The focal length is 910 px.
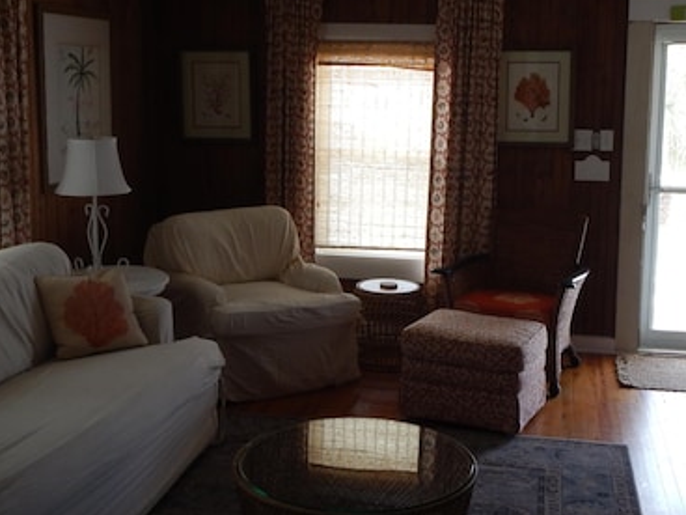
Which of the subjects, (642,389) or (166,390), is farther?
(642,389)

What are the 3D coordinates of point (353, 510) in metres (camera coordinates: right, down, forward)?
(0.04, 0.78, 2.87)

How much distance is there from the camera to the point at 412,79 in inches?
222

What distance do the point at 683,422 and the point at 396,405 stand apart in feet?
4.87

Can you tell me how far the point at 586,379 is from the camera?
206 inches

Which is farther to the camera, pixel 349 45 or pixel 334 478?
pixel 349 45

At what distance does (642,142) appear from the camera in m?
5.40

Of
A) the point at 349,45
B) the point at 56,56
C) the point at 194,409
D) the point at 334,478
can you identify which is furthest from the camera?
the point at 349,45

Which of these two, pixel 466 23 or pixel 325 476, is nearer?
pixel 325 476

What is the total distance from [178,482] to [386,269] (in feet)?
7.55

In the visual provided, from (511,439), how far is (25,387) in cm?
218

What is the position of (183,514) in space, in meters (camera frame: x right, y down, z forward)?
(-0.61, 0.98, 3.61)

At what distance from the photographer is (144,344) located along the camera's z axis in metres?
4.06

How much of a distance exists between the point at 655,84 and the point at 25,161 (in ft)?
11.9

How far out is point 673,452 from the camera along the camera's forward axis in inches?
167

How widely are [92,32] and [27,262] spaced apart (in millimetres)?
1638

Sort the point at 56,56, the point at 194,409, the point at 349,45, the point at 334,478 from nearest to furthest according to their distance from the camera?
the point at 334,478
the point at 194,409
the point at 56,56
the point at 349,45

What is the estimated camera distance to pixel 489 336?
4404mm

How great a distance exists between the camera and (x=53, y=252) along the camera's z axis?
4.26 m

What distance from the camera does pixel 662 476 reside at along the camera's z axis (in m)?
3.99

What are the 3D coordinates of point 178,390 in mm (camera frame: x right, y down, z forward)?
(-647, 523, 3674)

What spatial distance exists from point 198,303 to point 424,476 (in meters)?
1.98

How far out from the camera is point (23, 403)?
11.1 feet
